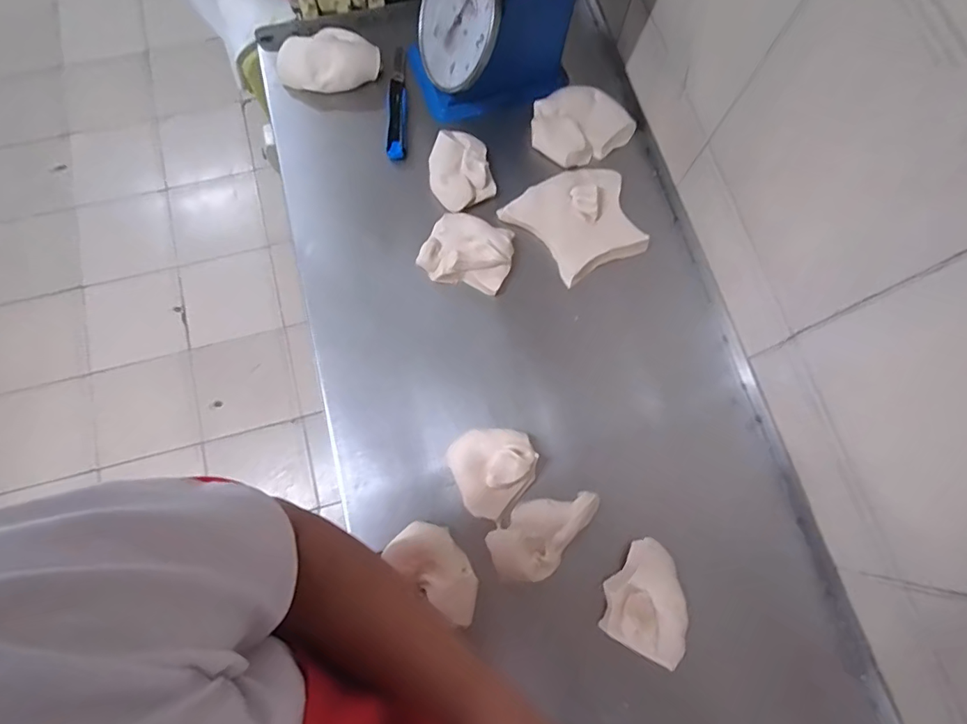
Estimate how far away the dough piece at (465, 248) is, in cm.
76.2
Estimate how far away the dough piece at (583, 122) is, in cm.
83.3
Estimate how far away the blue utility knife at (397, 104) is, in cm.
83.7
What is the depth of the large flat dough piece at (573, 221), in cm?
78.5
